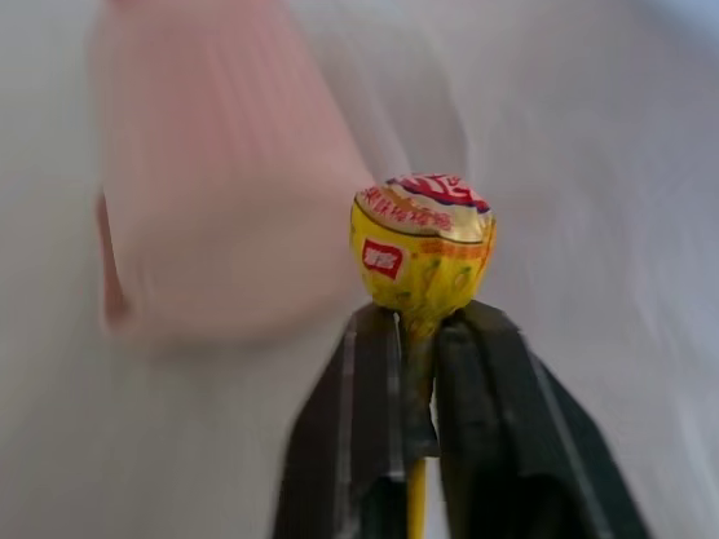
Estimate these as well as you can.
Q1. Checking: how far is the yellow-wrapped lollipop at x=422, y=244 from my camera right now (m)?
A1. I'd say 0.082 metres.

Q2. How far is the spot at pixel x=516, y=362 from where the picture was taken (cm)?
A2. 7.0 centimetres or so.

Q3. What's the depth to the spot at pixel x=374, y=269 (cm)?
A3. 8.8 centimetres.

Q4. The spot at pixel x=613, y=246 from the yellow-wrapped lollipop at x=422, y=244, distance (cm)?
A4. roughly 9.8 centimetres

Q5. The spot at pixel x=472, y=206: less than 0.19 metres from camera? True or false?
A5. True.

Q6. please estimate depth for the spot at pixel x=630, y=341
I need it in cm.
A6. The camera is 13.6 centimetres from the spot at pixel x=630, y=341.

